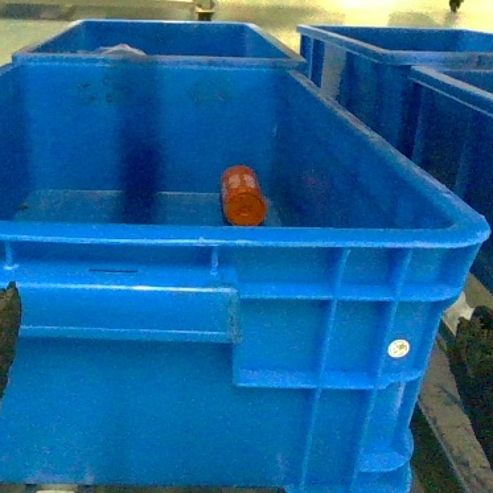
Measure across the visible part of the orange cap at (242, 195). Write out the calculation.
Actual size: about 4.3 cm
Edges: (221, 195), (262, 195)
Size in pixels = 262 - 221 = 41 px
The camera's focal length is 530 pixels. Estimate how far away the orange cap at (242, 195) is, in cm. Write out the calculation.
Distance from the camera = focal length * actual size / size in pixels = 530 * 4.3 / 41 = 55.6 cm
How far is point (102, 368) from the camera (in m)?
0.243
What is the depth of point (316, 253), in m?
0.217
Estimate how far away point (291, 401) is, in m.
0.255
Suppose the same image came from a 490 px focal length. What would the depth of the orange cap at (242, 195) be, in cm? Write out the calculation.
Distance from the camera = focal length * actual size / size in pixels = 490 * 4.3 / 41 = 51.4 cm
